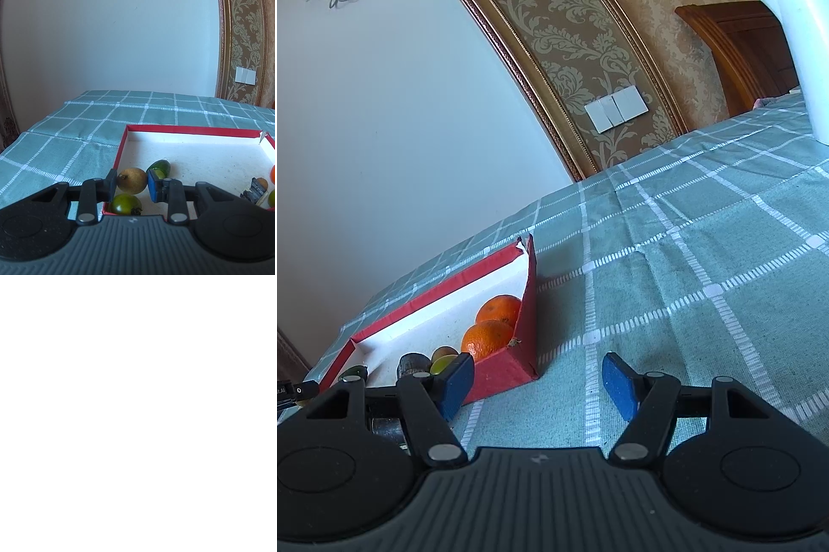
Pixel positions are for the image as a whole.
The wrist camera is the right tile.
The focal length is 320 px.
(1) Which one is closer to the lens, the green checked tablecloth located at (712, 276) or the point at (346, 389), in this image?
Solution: the point at (346, 389)
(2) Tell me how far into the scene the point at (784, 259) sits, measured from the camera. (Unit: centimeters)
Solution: 17.5 centimeters
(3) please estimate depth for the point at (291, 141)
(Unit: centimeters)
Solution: 71.0 centimeters
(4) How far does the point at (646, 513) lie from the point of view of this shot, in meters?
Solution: 0.039 meters
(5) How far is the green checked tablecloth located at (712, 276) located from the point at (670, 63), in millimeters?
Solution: 954 millimeters
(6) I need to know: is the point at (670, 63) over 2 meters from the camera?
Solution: no
